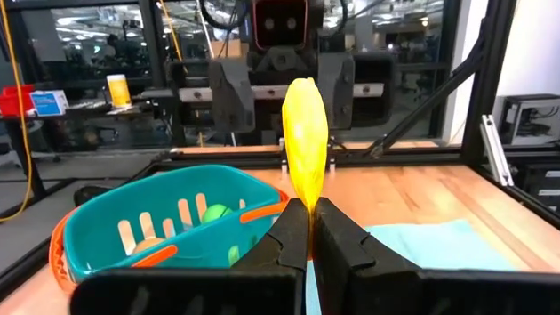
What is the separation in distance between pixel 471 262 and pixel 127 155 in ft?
11.915

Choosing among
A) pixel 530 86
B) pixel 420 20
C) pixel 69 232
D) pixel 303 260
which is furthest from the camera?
pixel 420 20

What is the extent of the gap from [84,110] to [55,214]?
0.944 m

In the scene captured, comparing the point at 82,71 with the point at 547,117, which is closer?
the point at 547,117

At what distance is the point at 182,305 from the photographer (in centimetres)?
3.5

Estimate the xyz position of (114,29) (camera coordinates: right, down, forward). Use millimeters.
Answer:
(-1822, -1402, 3171)

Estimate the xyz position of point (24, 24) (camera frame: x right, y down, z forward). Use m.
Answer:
(-2.754, -1.432, 3.128)

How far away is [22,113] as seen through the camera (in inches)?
70.87

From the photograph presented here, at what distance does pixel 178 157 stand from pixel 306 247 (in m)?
0.706

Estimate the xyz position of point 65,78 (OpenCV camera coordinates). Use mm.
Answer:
(-2444, -896, 3281)

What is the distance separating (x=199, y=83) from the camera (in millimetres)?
245

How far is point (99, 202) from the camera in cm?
34.1

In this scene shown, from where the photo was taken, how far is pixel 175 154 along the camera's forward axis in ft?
2.417

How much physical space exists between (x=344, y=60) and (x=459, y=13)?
3.362 meters

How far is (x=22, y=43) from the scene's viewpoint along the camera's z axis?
3.133 m

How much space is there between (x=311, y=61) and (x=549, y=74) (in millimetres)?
3401

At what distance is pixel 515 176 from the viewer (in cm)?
61.6

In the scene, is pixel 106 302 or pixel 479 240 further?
pixel 479 240

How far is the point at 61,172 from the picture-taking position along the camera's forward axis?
2.946 m

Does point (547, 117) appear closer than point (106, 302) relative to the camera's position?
No

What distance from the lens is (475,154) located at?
23.79 inches

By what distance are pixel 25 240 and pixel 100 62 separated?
2175 millimetres

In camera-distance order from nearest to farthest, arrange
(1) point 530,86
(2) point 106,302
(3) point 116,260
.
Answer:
(2) point 106,302 < (3) point 116,260 < (1) point 530,86
